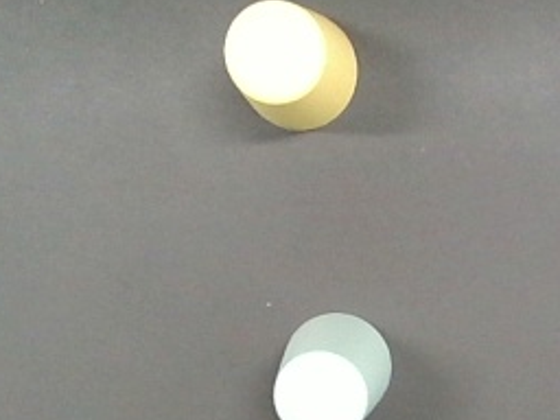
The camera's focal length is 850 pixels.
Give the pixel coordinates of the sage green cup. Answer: (331, 377)
